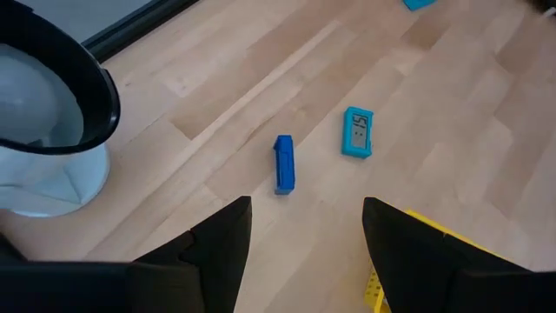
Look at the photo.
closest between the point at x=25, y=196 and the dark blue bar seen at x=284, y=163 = the point at x=25, y=196
